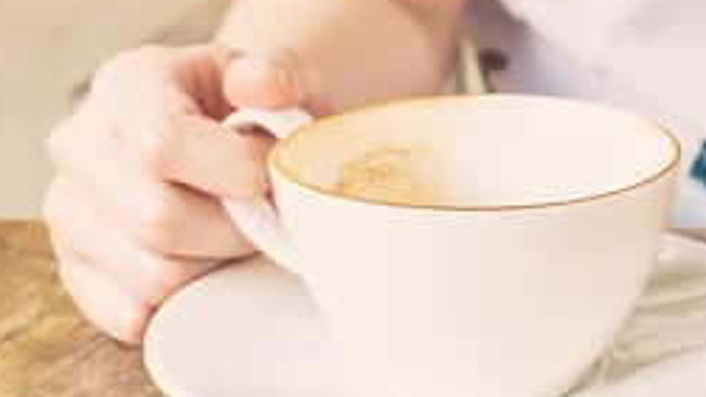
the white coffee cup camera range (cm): 70.2
